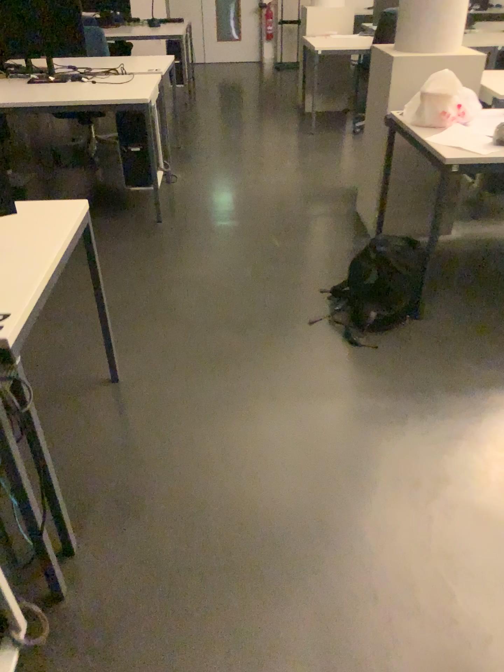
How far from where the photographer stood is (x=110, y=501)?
67.3 inches

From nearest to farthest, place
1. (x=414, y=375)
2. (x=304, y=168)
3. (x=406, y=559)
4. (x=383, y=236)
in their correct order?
(x=406, y=559) → (x=414, y=375) → (x=383, y=236) → (x=304, y=168)

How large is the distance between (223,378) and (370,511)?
798 millimetres

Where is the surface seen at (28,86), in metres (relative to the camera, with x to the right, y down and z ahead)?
(-1.35, -1.47, 3.40)

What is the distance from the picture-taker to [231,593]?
1.45 metres

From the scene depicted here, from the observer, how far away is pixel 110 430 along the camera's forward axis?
6.46 feet

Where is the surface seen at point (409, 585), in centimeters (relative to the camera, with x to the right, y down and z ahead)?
(42, 67, 146)

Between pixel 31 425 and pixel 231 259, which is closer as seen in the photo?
pixel 31 425

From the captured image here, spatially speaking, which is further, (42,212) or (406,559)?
(42,212)

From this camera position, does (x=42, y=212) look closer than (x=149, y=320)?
Yes

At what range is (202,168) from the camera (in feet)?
14.6

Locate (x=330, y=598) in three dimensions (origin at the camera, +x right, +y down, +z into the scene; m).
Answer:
(0.21, 0.69, 1.43)

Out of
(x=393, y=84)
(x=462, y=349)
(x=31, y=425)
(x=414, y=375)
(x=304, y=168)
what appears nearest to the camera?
(x=31, y=425)

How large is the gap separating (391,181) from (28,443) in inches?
93.8

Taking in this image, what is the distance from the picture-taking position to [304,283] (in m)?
2.85

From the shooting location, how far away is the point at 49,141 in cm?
443

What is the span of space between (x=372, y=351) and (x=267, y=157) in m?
2.79

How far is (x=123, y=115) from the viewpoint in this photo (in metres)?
3.42

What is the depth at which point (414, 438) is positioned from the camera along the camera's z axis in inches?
75.3

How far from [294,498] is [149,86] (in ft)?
8.65

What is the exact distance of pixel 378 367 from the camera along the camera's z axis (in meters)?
2.24

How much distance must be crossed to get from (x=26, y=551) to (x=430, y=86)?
2.36 m

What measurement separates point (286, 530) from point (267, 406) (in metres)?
0.54
